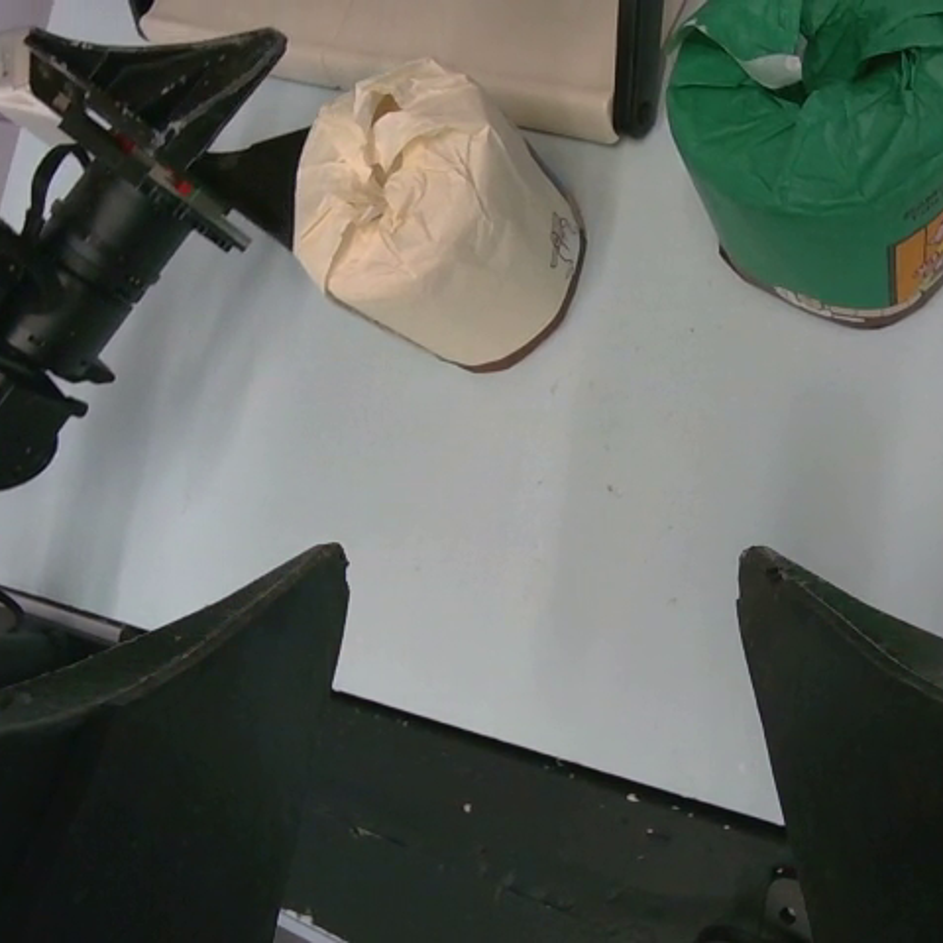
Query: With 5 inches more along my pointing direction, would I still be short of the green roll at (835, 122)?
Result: yes
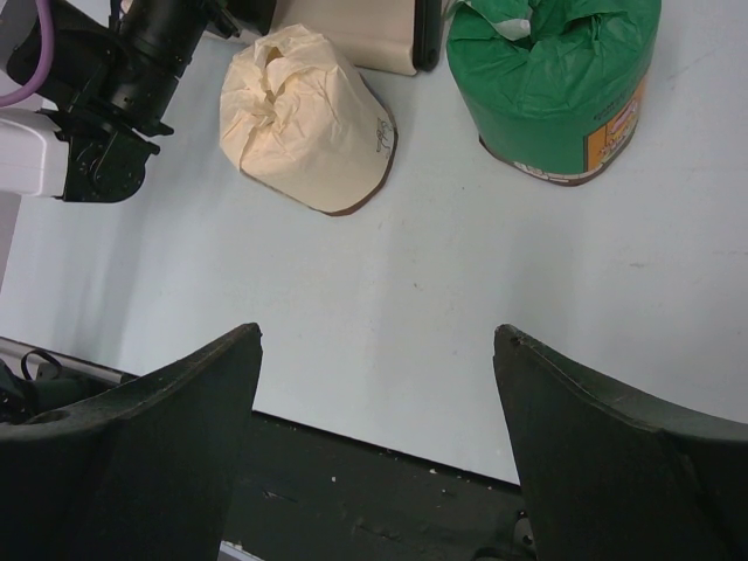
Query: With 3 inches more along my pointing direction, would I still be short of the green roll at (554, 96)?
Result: yes
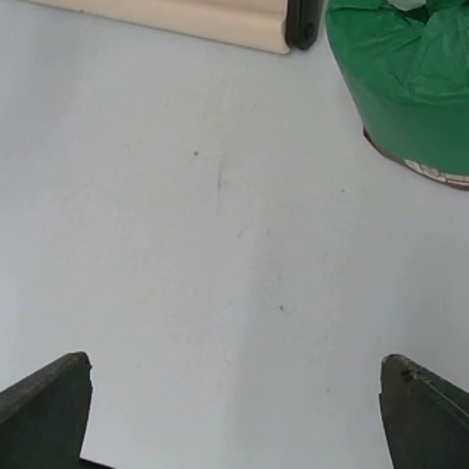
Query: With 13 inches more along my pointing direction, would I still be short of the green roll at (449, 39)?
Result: no
